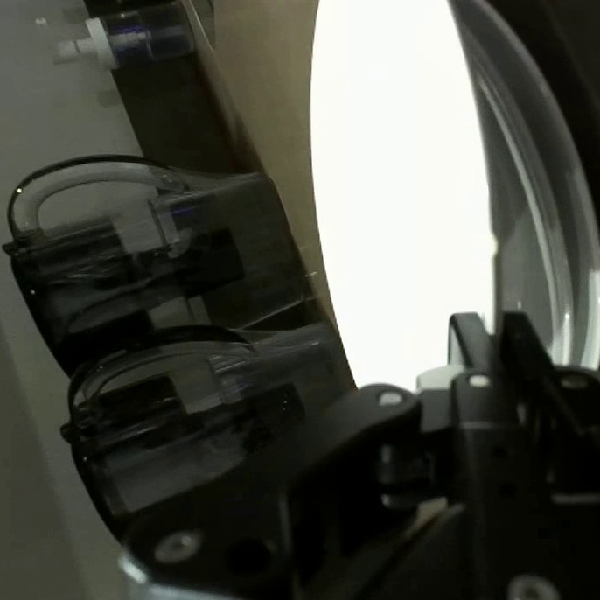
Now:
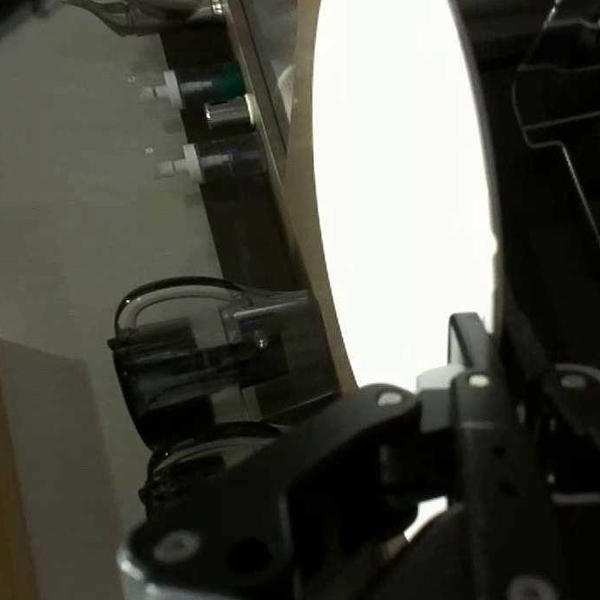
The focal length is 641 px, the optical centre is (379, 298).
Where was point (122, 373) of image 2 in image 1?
[29, 292]
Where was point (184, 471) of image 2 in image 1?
[122, 400]
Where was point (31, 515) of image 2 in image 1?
out of view
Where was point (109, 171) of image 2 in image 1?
[0, 71]
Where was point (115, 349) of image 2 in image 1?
[12, 253]
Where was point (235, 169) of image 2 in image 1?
[155, 50]
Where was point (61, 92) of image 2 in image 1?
out of view
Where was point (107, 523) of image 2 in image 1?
[36, 491]
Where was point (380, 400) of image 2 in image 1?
on the gripper
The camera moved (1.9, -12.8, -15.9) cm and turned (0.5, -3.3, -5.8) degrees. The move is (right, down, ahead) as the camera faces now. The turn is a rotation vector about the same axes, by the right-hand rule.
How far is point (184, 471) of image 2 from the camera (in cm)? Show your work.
Match in image 1: (122, 400)
Lens distortion: small
With the camera's turn undone = (122, 400) rotated by (-0.5, 3.3, 5.8) degrees = (155, 379)
Shift in y = 379 − 471 = -92 px
Pixels from centre = 379 − 298 = 81 px
Depth = (focal length × move down − pixels from centre × move ahead) ÷ shift = (641 × (-12.8) − 81 × (-15.9)) ÷ (-92) = (-8204.8 − (-1287.9)) ÷ (-92) = -6916.9 ÷ (-92) = 75.2 cm
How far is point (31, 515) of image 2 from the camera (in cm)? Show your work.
Match in image 1: out of view, so can't triangulate
Depth by eye ≈ 86.6 cm
